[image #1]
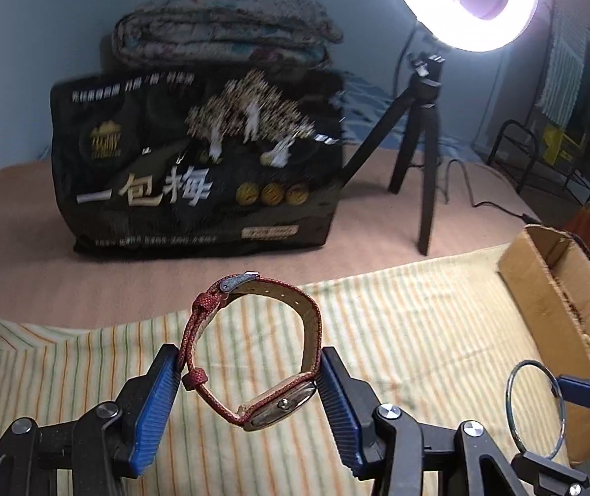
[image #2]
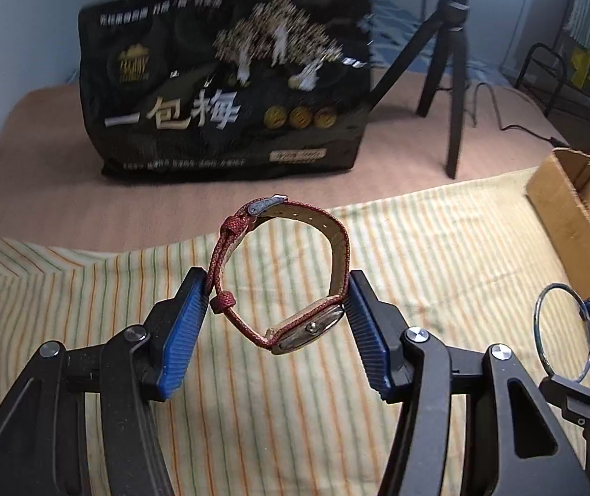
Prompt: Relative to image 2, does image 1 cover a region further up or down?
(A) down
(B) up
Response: (B) up

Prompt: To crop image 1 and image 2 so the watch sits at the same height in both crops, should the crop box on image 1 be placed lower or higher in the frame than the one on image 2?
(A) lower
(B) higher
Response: (A) lower

